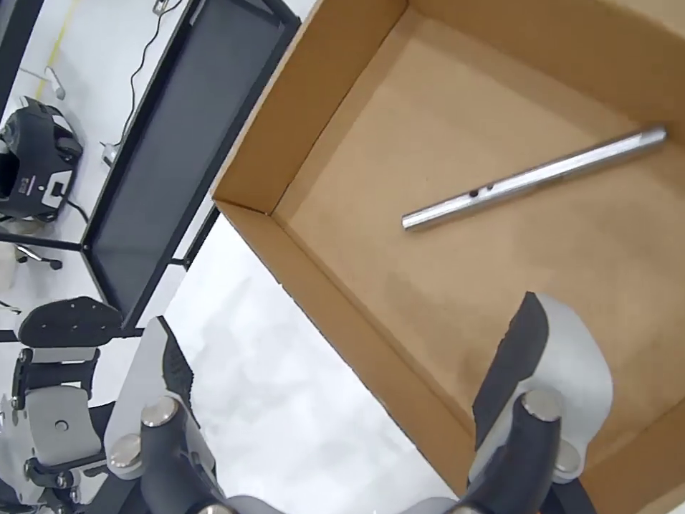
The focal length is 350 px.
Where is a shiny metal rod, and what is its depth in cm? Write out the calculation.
Location: (534, 177)
Edges: (402, 223), (667, 133)
Size in the image = √((667 - 402)² + (223 - 133)²) = 280 px
True size ≈ 15.8 cm
Distance from the camera = focal length · true size / size in the image = 350 · 15.8 / 280 = 19.8 cm
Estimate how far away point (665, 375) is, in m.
0.18
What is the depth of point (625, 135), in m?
0.18
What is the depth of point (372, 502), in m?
0.26
